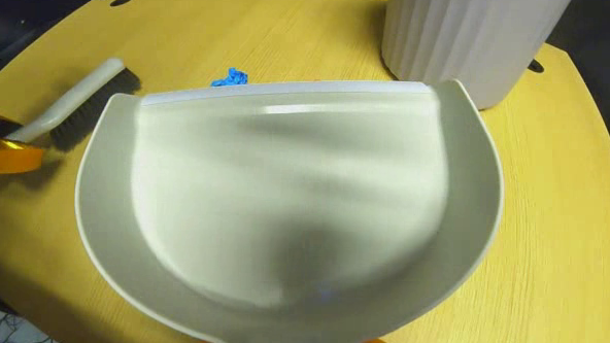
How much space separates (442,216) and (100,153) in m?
0.185

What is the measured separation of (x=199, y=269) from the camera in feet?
0.512

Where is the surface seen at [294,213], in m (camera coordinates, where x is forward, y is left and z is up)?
(0.172, 0.006, -0.025)

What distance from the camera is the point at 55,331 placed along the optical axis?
0.206 meters

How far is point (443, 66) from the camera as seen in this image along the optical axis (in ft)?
1.071

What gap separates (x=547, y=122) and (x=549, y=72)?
149 mm

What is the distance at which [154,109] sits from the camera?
18.6cm

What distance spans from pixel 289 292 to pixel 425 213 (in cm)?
8.4

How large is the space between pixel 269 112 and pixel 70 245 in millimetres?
253

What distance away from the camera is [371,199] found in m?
0.172

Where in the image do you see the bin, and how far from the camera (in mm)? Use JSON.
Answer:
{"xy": [469, 14], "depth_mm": 252}

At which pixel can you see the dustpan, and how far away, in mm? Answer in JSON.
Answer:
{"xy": [289, 195], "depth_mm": 176}

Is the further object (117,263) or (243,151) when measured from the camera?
(243,151)

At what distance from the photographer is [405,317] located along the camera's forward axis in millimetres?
110

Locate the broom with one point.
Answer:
(82,102)

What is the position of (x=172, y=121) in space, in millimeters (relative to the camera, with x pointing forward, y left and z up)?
(185, 79, 35)

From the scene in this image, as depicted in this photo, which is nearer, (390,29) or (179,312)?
(179,312)

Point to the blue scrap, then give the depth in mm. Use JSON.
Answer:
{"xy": [230, 77], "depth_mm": 376}

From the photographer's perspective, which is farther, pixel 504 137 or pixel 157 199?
pixel 504 137

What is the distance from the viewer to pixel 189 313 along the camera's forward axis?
123 millimetres

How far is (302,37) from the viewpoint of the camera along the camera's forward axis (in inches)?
17.92
